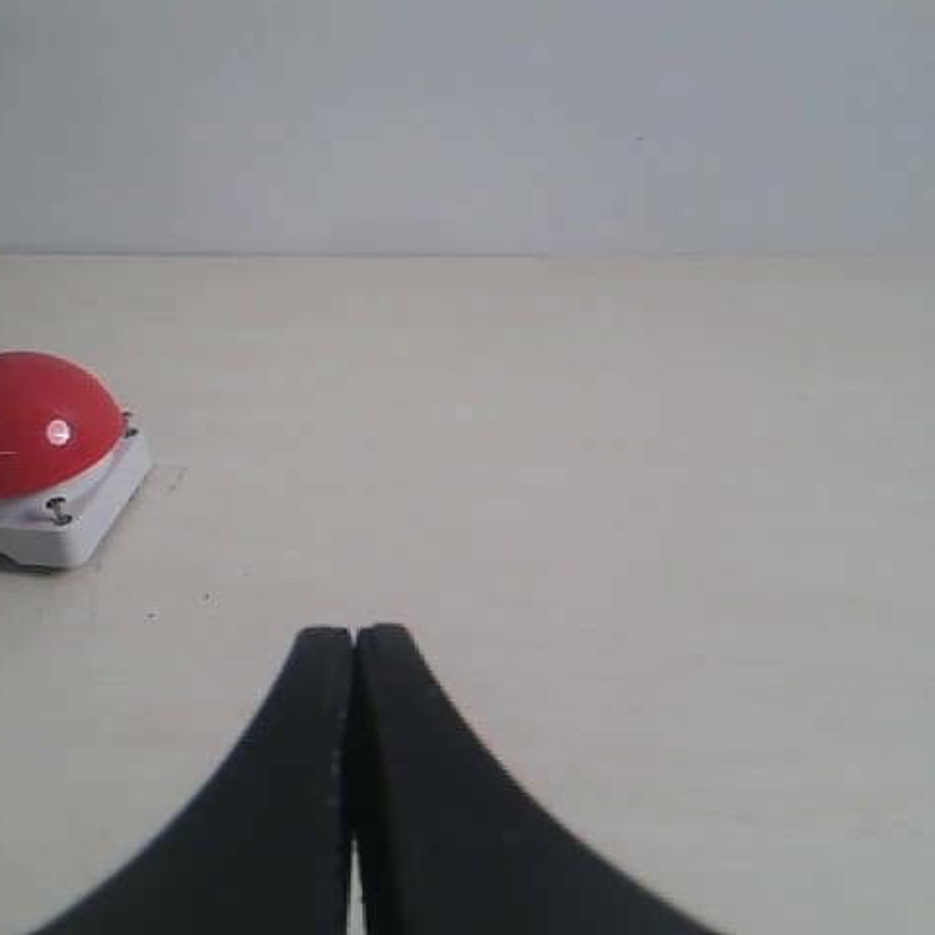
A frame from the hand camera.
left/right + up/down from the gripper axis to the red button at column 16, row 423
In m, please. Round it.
Left: 0.13 m, down: 0.06 m.
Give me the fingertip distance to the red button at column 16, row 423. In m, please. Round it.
0.31 m.
